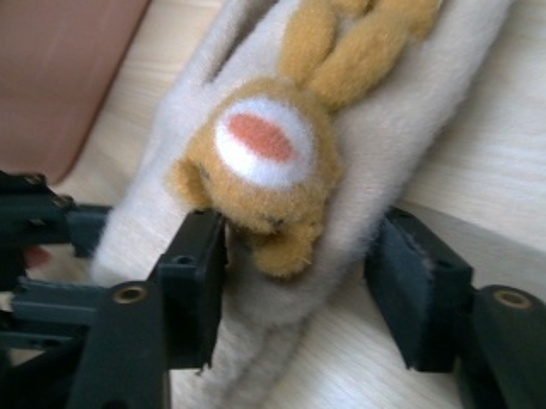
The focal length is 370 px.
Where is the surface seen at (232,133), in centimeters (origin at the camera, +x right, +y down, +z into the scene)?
(-1.0, -1.8, 9.2)

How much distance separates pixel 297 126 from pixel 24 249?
141mm

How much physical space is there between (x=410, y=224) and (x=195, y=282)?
4.8 cm

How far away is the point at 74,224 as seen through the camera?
0.136m

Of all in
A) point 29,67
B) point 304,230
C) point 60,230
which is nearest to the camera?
point 304,230

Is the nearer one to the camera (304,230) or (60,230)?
(304,230)

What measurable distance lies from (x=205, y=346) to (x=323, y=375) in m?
0.052

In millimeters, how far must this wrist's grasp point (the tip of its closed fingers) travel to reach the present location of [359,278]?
27

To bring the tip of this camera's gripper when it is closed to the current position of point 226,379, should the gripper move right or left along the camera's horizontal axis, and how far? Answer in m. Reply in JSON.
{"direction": "left", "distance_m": 0.019}

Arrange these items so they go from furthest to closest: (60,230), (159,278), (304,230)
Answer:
(60,230)
(304,230)
(159,278)

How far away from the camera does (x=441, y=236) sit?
10.4 cm

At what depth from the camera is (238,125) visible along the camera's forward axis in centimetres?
9.2

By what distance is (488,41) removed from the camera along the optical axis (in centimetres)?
10.3

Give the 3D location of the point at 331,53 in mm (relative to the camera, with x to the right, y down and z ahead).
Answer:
(16, -42, 103)

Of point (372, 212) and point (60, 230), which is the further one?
point (60, 230)

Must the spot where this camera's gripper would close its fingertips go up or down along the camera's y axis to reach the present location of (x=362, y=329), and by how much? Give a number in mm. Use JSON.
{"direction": "down", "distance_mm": 30}

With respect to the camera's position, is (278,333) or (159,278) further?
(278,333)

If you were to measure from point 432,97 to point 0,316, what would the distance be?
0.124 metres

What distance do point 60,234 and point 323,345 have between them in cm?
11.0

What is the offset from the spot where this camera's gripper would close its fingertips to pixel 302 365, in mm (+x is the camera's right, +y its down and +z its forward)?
(4, 43, 2)

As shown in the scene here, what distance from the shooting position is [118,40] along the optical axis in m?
0.229

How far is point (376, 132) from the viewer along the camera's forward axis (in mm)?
101

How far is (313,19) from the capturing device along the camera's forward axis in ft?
0.345

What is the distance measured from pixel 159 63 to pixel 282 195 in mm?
162

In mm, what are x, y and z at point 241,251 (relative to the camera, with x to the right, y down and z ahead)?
(-8, 12, 92)

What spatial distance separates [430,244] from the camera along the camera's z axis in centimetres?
7.3

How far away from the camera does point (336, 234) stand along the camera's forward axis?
0.093 metres
